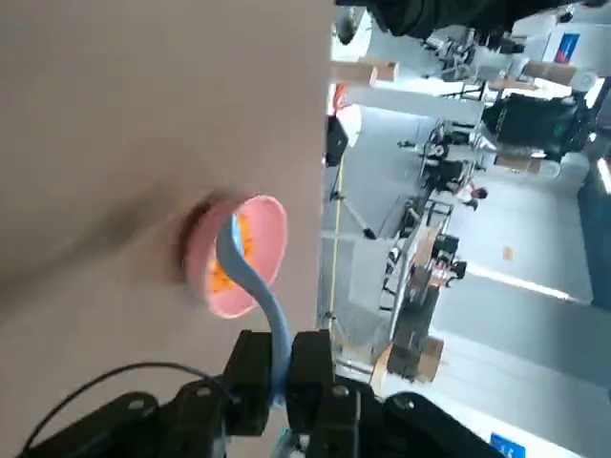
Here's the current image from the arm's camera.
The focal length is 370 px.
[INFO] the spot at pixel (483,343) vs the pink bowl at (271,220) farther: the spot at pixel (483,343)
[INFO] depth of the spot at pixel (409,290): 2.75 metres
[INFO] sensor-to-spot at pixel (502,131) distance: 1.83 metres
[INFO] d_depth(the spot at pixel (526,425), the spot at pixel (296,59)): 3.86 metres
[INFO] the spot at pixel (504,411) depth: 4.46 metres
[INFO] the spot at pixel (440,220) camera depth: 6.39 metres
